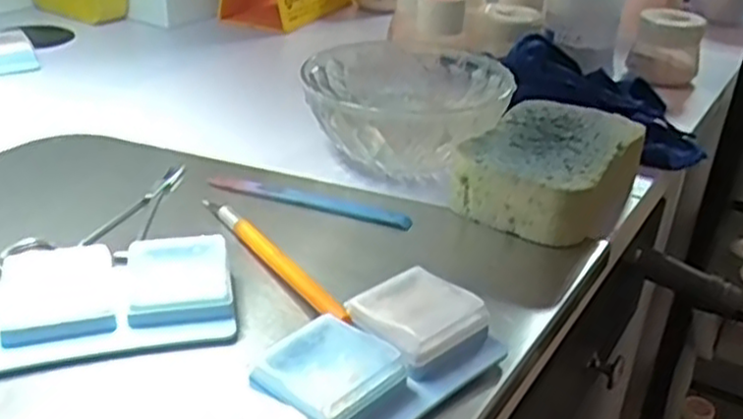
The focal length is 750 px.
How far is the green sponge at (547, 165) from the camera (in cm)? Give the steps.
Edge pixels: (451, 166), (639, 166)
Actual size ≈ 10.4 cm
Size in pixels = 639 - 451 = 188 px
Depth = focal length * actual size / size in pixels = 750 * 10.4 / 188 = 41.5 cm
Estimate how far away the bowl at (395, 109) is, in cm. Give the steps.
Edge pixels: (299, 75), (509, 104)
Actual size ≈ 12.7 cm
Size in pixels = sqrt((509 - 299)^2 + (104 - 75)^2) = 212 px
Depth = focal length * actual size / size in pixels = 750 * 12.7 / 212 = 44.9 cm
